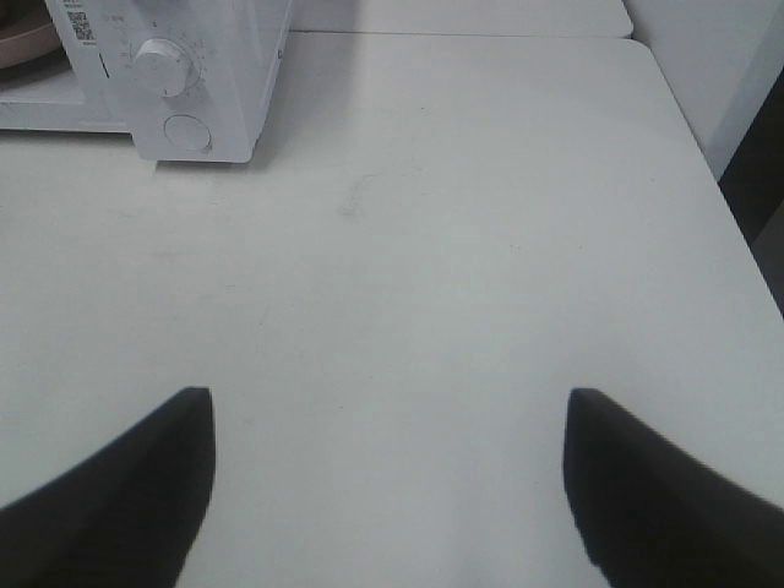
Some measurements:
the microwave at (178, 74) lateral offset from the jaws - 14.3cm to the left
the button at (186, 131) left-right offset from the jaws - 15.5cm to the left
sensor-to-button at (186, 131) distance - 48.9cm
fingertip plane to the microwave - 35.5cm
